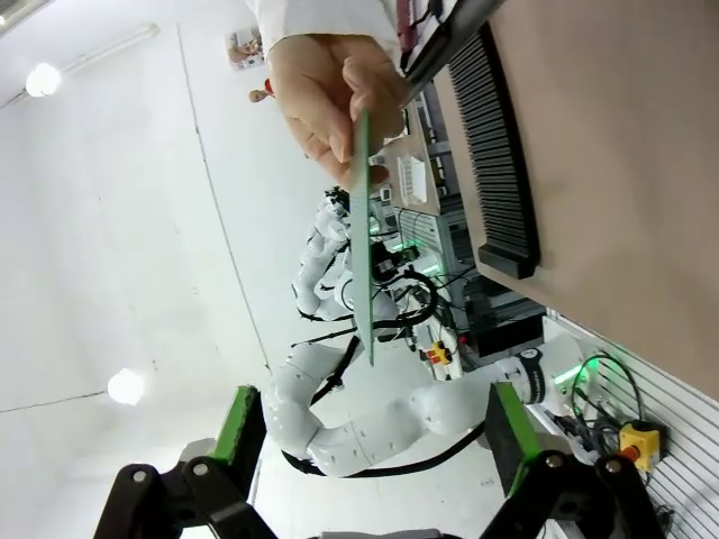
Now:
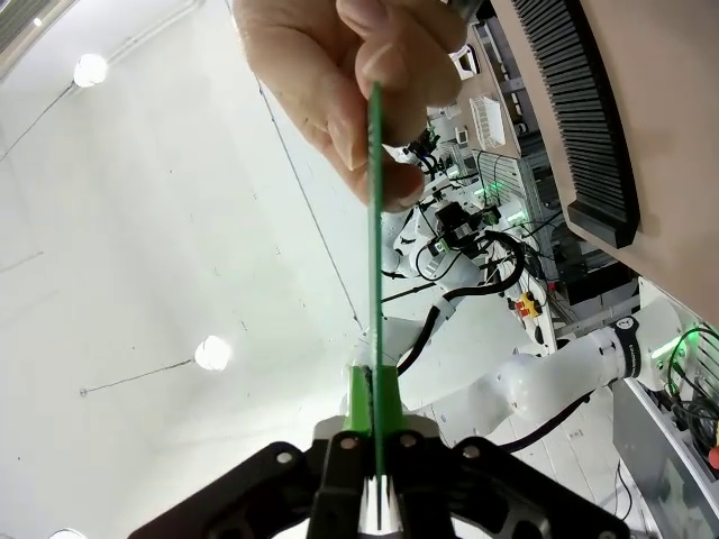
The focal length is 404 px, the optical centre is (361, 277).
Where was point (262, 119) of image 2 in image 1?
[195, 158]
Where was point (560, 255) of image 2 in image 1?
[470, 308]
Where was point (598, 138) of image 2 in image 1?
[507, 188]
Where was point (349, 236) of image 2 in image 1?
[267, 283]
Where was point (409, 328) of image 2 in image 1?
[331, 354]
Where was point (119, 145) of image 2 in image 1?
[55, 164]
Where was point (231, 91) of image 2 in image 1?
[170, 126]
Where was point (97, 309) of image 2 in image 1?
[13, 329]
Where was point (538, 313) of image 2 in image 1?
[449, 361]
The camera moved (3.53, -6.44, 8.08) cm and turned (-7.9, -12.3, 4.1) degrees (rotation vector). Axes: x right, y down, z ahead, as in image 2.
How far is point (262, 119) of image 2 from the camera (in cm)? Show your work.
Match in image 1: (195, 158)
Lens distortion: too large to triangulate
Depth ≈ 442.6 cm
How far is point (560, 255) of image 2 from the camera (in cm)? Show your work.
Match in image 1: (470, 308)
Lens distortion: too large to triangulate
Depth ≈ 184.1 cm
